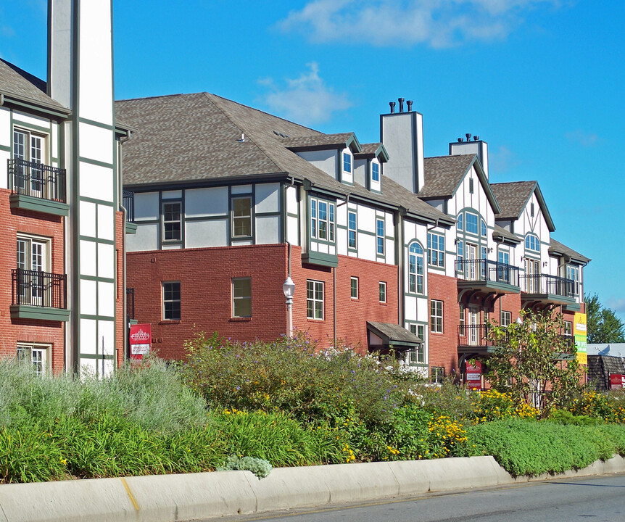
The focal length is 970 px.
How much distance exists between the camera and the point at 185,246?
126ft

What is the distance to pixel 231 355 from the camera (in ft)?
66.0

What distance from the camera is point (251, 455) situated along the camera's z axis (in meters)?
15.1

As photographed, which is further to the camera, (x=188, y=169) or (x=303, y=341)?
(x=188, y=169)

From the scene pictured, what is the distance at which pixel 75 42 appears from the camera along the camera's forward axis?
94.6 feet

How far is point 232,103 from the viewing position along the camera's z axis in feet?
149

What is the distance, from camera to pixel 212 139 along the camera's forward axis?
40.7 m

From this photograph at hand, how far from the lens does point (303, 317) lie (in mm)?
37750

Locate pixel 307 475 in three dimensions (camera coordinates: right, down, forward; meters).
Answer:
(-0.07, 3.37, 15.22)

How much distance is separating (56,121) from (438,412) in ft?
48.1

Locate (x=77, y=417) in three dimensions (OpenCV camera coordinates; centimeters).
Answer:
(-344, 229, 1418)

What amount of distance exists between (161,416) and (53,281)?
542 inches

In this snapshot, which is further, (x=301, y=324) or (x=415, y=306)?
(x=415, y=306)

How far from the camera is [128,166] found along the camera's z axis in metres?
40.3

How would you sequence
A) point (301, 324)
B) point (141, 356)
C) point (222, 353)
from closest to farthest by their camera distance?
point (222, 353)
point (141, 356)
point (301, 324)

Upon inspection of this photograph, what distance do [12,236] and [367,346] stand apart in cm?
1900

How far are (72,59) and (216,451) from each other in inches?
696

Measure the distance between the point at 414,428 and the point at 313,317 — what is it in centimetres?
1975

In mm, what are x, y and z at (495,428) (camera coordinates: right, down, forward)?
(3933, 3606, 20797)

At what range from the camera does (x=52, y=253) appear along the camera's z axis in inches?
1096

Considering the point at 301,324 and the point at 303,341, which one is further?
the point at 301,324

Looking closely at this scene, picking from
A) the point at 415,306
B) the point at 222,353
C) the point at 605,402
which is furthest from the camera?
the point at 415,306

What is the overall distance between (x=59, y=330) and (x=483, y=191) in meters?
31.5
